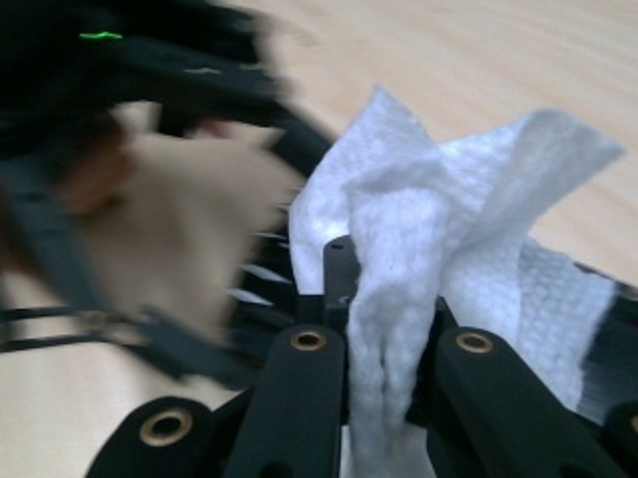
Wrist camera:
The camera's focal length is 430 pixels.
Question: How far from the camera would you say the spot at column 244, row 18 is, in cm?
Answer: 14.0cm

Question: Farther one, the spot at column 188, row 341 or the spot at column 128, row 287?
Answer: the spot at column 128, row 287

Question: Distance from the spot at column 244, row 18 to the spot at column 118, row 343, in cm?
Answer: 10.6cm

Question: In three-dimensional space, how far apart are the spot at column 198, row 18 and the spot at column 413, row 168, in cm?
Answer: 9.1cm

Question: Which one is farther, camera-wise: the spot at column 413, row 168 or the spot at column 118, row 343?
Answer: the spot at column 118, row 343

